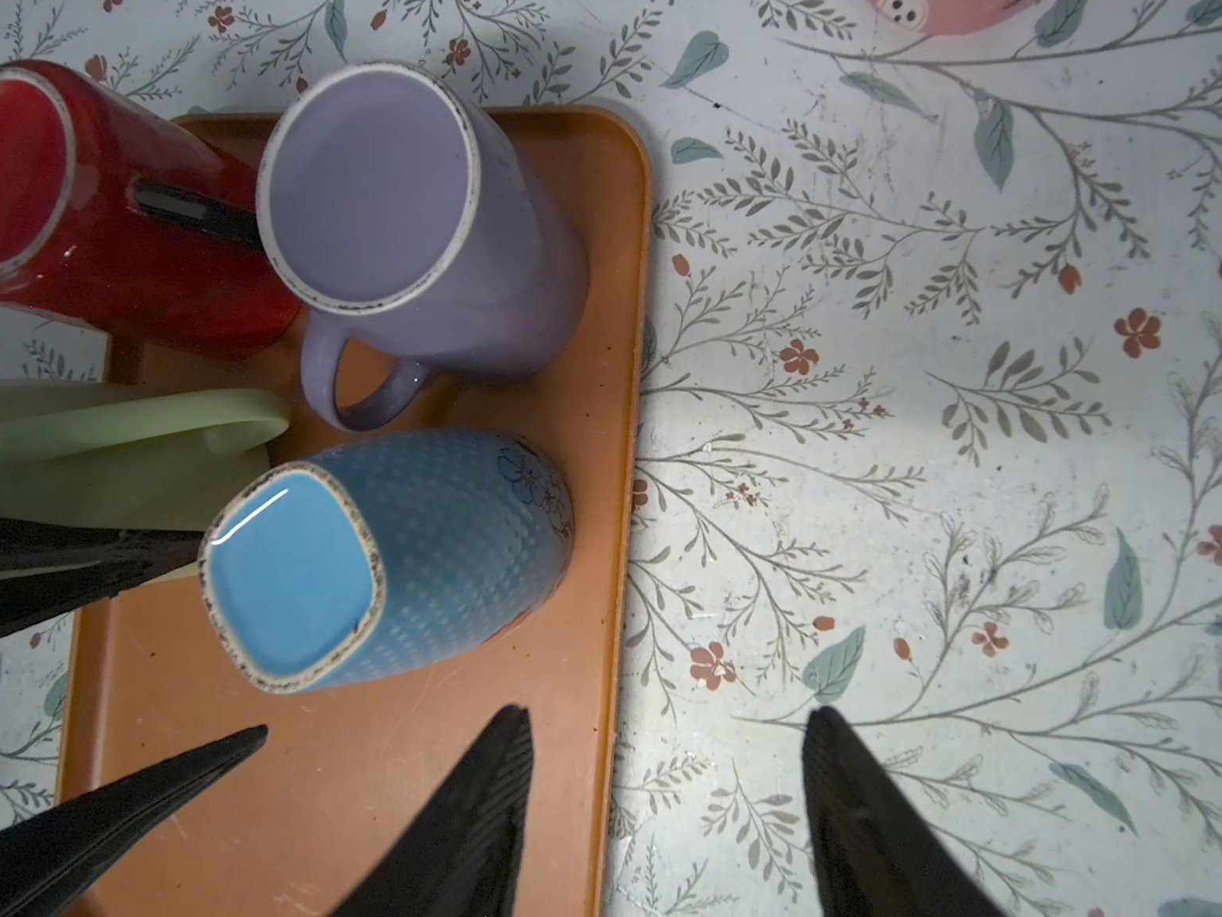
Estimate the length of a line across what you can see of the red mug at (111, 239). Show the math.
Physical span: about 7.8 cm
Opposite edges: (88, 325), (147, 111)
Span in pixels = sqrt((147 - 88)^2 + (325 - 111)^2) = 222 px
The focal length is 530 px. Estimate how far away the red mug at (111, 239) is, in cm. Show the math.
Distance from the camera = focal length * physical span / span in pixels = 530 * 7.8 / 222 = 18.6 cm
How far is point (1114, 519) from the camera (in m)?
0.201
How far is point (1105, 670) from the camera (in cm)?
19.9
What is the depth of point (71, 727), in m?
0.254
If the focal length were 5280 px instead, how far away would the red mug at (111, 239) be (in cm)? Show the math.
Distance from the camera = focal length * physical span / span in pixels = 5280 * 7.8 / 222 = 185.5 cm
